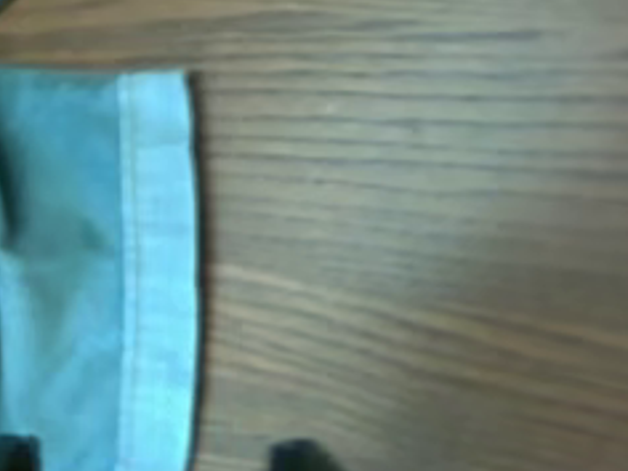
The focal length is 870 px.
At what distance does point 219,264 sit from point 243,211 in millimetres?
27

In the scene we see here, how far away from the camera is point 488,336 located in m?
0.388

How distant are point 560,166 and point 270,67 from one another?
0.425 feet

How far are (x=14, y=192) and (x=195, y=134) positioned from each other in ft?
0.301

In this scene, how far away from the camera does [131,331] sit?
1.287ft

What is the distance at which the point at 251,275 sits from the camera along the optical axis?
402 mm

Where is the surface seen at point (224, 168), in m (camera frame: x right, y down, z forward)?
(-0.042, -0.031, 0.401)

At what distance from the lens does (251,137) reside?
1.307 ft

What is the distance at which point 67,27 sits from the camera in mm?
409

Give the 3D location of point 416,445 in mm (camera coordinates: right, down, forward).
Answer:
(41, 90, 395)

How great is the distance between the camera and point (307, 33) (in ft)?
1.285

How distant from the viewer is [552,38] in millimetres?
377

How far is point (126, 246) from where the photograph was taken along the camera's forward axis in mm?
391

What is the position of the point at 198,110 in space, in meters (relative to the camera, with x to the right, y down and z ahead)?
(-0.055, -0.059, 0.401)

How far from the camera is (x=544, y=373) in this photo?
385 mm

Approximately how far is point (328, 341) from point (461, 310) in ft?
0.193

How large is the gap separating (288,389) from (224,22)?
0.171 m
